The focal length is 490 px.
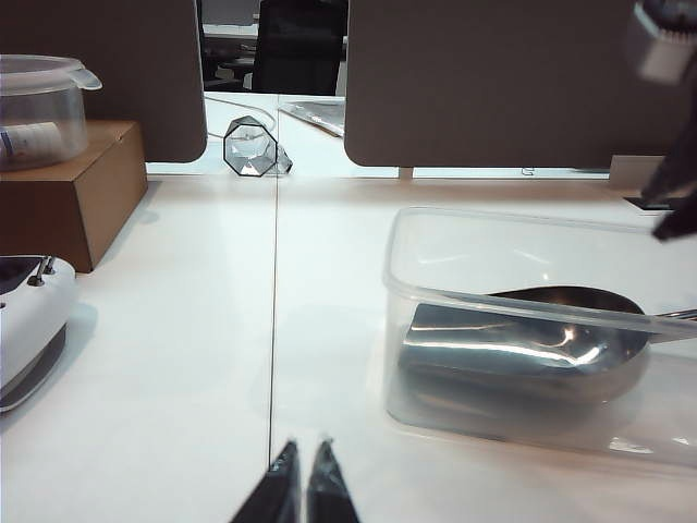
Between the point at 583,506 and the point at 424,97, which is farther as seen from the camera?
the point at 424,97

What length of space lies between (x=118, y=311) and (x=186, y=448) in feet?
0.56

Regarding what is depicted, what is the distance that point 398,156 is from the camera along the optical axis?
74.2cm

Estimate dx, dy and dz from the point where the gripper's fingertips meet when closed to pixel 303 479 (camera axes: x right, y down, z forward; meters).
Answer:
(-0.022, 0.086, 0.188)

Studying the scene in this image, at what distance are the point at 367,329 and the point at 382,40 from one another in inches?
16.94

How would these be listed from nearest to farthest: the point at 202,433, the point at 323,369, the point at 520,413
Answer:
1. the point at 202,433
2. the point at 520,413
3. the point at 323,369

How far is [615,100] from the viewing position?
0.73 m

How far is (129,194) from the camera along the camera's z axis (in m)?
0.58

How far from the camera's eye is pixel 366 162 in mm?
743

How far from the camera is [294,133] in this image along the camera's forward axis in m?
0.98

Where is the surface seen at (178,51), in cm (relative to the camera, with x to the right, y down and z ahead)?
(-22.4, -26.3, 61.9)

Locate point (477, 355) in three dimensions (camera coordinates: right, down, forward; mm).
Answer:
(82, 64, 340)

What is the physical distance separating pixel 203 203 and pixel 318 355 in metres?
0.34

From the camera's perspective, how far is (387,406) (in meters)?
0.34

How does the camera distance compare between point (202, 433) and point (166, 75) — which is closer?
point (202, 433)

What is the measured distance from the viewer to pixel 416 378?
0.35 m

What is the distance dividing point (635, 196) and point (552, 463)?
0.59 m

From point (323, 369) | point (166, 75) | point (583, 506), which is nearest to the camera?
point (583, 506)

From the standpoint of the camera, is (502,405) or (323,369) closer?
(502,405)

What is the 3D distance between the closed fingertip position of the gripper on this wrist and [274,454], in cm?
21.9

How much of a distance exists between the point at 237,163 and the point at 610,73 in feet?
1.79

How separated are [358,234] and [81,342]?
30.8 cm

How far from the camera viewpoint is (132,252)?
507 mm

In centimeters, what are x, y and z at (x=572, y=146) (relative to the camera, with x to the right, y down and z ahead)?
(32.8, -17.8, 75.9)

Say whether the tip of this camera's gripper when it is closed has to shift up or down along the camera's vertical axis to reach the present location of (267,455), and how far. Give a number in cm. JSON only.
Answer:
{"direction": "down", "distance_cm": 7.7}

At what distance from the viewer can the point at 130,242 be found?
0.53m

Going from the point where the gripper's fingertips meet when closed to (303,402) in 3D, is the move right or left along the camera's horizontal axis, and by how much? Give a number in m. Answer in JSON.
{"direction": "left", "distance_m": 0.028}
